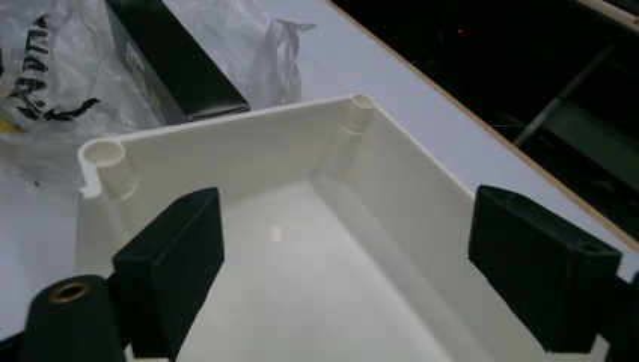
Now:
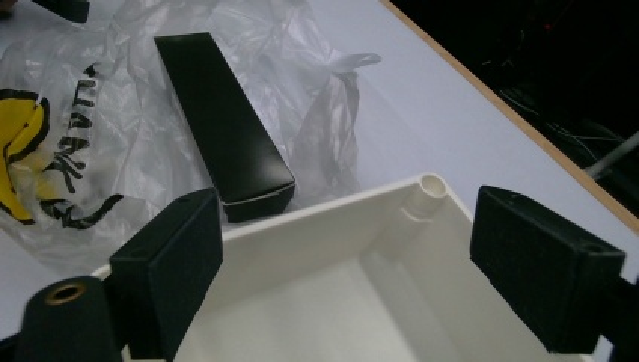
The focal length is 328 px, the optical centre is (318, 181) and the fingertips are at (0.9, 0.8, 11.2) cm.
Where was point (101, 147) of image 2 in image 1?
[61, 86]
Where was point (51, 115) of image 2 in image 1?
[4, 60]
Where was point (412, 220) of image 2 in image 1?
[349, 134]
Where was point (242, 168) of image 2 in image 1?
[202, 96]
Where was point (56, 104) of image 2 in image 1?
[7, 52]
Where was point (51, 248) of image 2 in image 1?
[33, 146]
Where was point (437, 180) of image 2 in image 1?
[367, 98]
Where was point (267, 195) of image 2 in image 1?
[226, 114]
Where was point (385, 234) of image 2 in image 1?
[329, 154]
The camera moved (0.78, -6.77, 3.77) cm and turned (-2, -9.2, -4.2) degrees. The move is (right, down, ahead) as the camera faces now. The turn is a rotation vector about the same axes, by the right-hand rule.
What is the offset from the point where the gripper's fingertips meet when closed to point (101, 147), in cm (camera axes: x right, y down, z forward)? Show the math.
Same point in image 1: (61, 86)
Lens distortion: small
With the camera's turn undone = (61, 86) rotated by (2, 9.2, 4.2) degrees = (142, 69)
Disparity in y = 69 - 147 = -78 px
Pixels from centre = 69 - 181 = -112 px
Depth = (focal length · move down - pixels from centre · move ahead) / disparity = (328 · (-6.77) - (-112) · 3.77) / (-78) = (-2220.56 - (-422.24)) / (-78) = -1798.32 / (-78) = 23.1 cm
Right of the camera ≈ -15.4 cm
Down from the camera ≈ -2.5 cm
Offset = (right, down, depth) - fingertips = (-15.4, -2.5, 23.1) - (0.9, 0.8, 11.2) = (-16.3, -3.3, 11.9) cm
Would closing now pinch that exact spot? no
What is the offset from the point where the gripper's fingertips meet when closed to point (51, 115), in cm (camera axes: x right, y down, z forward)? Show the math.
Same point in image 1: (4, 60)
Lens distortion: small
With the camera's turn undone = (4, 60) rotated by (2, 9.2, 4.2) degrees = (97, 44)
Disparity in y = 44 - 115 = -71 px
Pixels from centre = 44 - 181 = -137 px
Depth = (focal length · move down - pixels from centre · move ahead) / disparity = (328 · (-6.77) - (-137) · 3.77) / (-71) = (-2220.56 - (-516.49)) / (-71) = -1704.07 / (-71) = 24.0 cm
Right of the camera ≈ -19.7 cm
Down from the camera ≈ -4.9 cm
Offset = (right, down, depth) - fingertips = (-19.7, -4.9, 24.0) - (0.9, 0.8, 11.2) = (-20.6, -5.7, 12.8) cm
Would closing now pinch that exact spot? no
